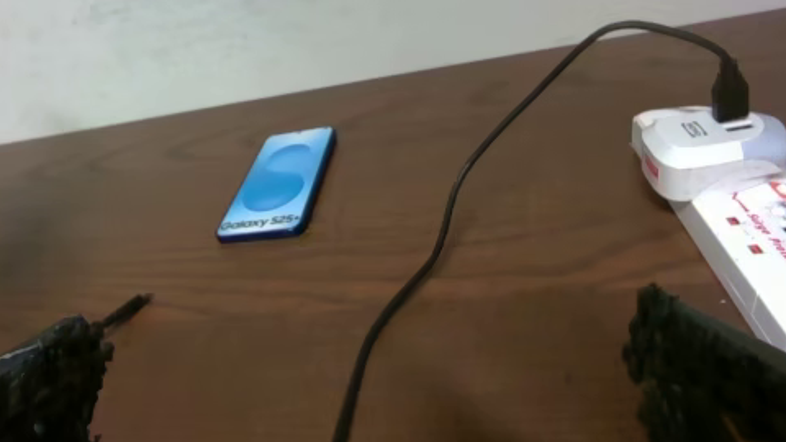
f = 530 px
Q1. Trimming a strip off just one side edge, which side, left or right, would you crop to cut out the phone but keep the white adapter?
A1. left

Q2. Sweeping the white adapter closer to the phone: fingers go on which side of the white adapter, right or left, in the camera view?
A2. right

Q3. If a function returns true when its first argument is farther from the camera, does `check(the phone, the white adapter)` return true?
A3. yes

